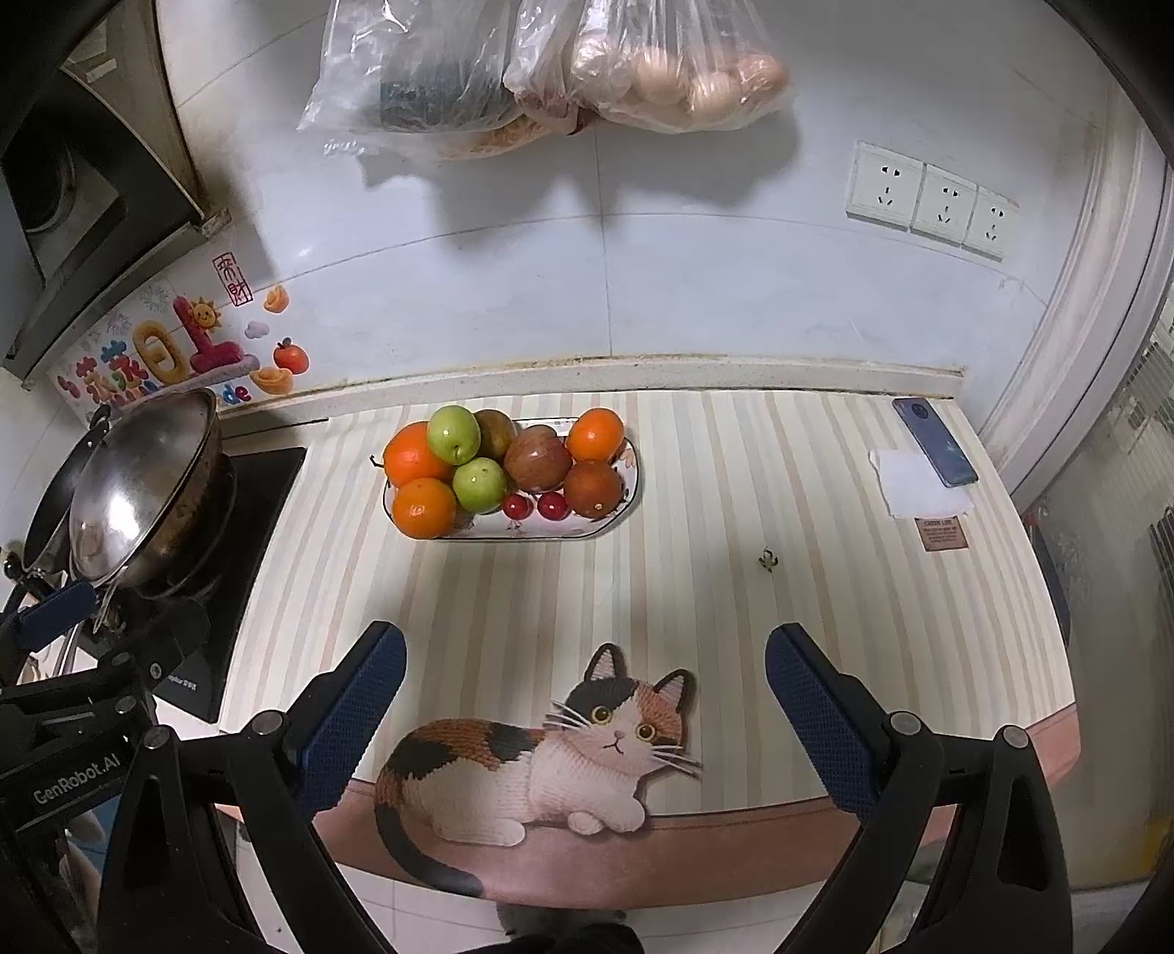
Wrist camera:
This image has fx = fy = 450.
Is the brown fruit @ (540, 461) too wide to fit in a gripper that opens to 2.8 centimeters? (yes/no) yes
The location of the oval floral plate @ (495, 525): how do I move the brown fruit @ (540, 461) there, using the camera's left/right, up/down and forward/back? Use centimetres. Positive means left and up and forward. [4.9, -6.4, 2.1]
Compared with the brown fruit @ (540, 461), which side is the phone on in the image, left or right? right
